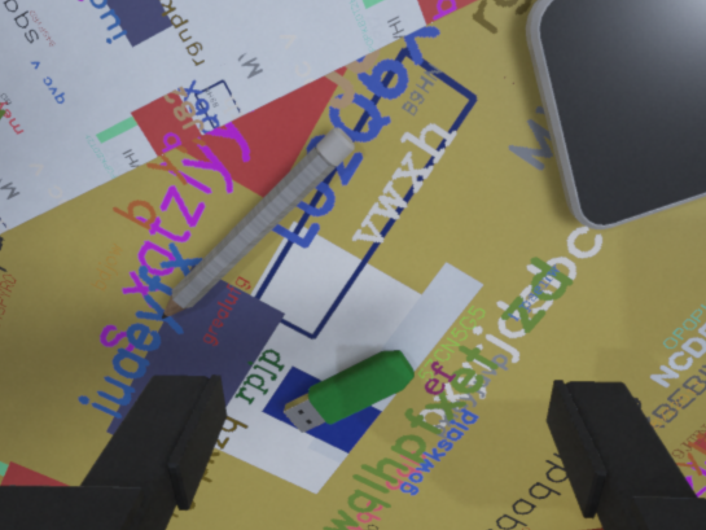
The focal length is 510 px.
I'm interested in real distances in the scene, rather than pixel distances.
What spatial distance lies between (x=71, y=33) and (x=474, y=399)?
0.577 feet

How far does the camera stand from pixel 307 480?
21.2 centimetres

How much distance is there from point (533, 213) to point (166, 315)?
0.126m

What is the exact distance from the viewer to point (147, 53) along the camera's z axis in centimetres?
14.8

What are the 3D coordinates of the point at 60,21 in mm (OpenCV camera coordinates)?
(-81, -68, 146)

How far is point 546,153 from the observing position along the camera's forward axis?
0.152m

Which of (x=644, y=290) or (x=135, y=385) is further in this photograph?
(x=135, y=385)

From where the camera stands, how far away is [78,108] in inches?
6.13

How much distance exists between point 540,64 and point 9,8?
146 mm

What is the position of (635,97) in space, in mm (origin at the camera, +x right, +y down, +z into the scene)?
(77, -46, 137)

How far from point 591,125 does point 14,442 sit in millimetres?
242

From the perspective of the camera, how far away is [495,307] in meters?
0.175

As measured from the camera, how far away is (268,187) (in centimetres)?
16.2

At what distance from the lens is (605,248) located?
16.3 cm

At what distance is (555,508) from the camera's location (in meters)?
0.212

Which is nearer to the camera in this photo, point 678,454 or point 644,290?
point 644,290

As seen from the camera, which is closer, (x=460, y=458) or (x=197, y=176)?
(x=197, y=176)
